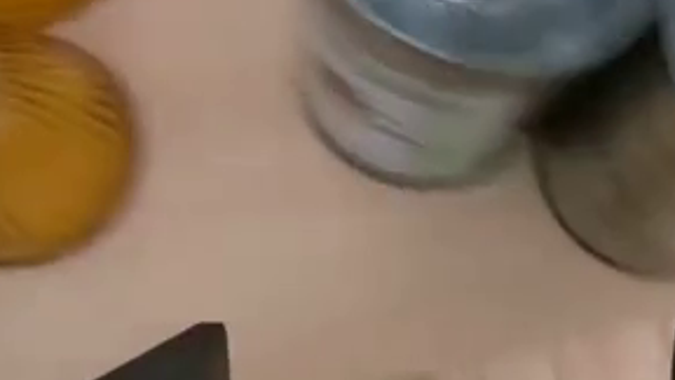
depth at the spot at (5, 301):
21.5 centimeters
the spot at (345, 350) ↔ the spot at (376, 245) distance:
3.2 centimeters
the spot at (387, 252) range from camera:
22.4 centimeters
